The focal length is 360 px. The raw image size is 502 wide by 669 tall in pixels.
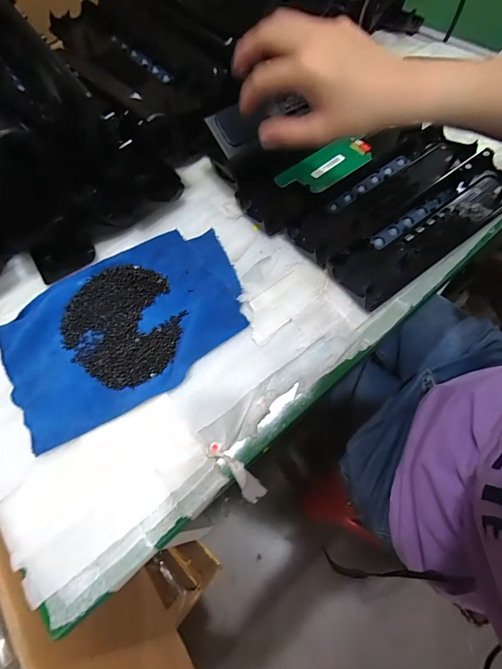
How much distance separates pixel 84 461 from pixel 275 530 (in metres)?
0.80

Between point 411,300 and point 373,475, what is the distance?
235mm

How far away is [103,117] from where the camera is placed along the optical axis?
1.170 feet

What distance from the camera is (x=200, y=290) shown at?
0.38m

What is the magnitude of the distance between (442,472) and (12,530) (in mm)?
404

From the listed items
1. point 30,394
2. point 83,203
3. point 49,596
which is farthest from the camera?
point 83,203

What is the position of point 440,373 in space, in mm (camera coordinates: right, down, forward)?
(253, 52, 497)

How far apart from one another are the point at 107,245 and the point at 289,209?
0.22 m

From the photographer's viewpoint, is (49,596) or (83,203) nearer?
(49,596)

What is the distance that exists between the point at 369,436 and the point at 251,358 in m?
0.23

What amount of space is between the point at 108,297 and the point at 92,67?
273 millimetres

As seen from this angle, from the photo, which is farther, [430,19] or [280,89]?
[430,19]

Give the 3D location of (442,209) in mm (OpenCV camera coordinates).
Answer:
(209, -138, 405)

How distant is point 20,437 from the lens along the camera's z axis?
1.050ft

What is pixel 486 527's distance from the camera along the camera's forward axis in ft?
0.84

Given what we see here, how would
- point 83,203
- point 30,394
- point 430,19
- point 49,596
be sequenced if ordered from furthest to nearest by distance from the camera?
point 430,19 → point 83,203 → point 30,394 → point 49,596

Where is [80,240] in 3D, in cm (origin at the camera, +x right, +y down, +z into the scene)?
(-19.6, -10.7, 40.5)

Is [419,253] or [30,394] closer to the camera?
[30,394]

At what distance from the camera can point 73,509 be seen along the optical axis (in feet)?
0.97

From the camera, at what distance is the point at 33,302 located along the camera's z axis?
380mm

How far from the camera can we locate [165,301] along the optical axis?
1.239 ft

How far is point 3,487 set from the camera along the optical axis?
304 millimetres

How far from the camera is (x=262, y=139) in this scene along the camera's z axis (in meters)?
0.32
